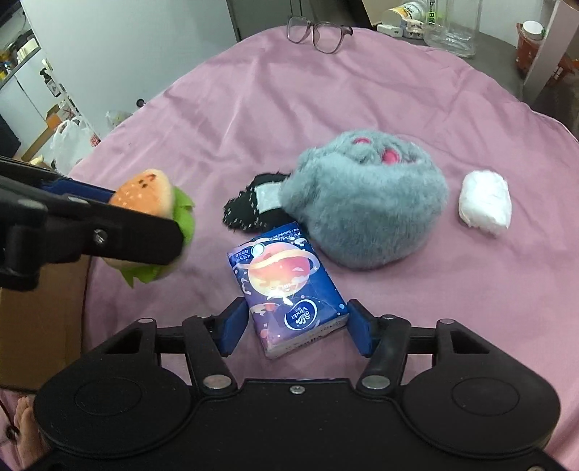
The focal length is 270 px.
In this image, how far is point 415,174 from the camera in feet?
0.45

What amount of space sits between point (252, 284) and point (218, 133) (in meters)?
0.20

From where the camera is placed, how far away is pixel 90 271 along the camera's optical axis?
0.21 meters

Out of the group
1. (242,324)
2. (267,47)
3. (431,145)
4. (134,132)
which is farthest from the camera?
(267,47)

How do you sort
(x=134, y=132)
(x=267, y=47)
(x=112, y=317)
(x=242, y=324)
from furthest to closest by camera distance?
(x=267, y=47) > (x=134, y=132) > (x=112, y=317) > (x=242, y=324)

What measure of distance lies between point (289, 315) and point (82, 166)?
0.38 meters

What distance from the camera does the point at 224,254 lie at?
198 millimetres

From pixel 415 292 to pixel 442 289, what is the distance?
1.9cm

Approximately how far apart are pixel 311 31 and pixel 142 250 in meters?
0.43

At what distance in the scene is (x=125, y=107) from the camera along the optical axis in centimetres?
101.8

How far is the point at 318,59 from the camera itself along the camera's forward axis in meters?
0.31

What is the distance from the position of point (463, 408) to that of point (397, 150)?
152mm

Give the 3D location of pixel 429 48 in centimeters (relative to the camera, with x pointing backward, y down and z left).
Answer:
(-30.5, -29.6, -20.5)

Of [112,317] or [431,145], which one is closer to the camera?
[112,317]

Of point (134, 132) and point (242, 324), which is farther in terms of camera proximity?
point (134, 132)

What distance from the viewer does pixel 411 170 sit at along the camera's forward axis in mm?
140

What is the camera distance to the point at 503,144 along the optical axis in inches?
8.12

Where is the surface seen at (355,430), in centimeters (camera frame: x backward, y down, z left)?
(-4.2, 3.7, -1.1)

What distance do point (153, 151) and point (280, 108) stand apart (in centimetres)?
15.7

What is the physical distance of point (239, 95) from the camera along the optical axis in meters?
0.29

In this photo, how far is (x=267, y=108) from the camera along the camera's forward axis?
27.4 centimetres

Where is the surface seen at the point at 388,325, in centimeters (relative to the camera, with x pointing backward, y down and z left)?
(-9.2, 3.2, -3.4)

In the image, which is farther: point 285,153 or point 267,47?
point 267,47
